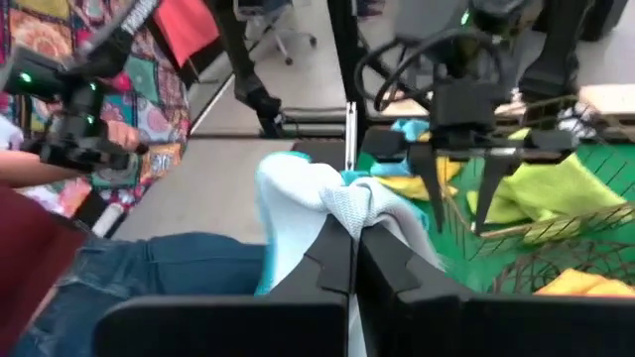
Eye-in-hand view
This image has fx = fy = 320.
camera range to the surface at (112,211) - 203 centimetres
the surface at (261,49) depth (from camera) - 311 centimetres
the surface at (326,130) depth beyond the surface at (86,302) - 21 centimetres
